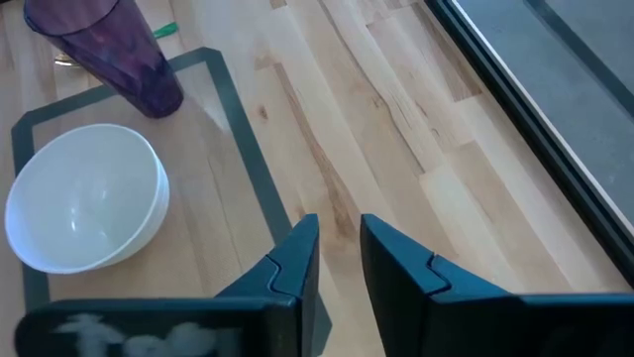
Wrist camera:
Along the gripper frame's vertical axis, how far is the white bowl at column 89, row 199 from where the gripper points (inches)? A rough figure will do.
4 in down.
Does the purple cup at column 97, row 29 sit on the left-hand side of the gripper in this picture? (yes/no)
Yes
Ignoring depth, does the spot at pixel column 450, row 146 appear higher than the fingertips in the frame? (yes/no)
Yes.
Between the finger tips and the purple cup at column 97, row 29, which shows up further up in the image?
The purple cup at column 97, row 29.
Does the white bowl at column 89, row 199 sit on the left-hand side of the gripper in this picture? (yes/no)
Yes
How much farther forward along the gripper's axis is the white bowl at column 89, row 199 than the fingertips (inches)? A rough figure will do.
Roughly 9 in.
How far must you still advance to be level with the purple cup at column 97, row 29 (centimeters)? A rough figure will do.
About 21 cm.
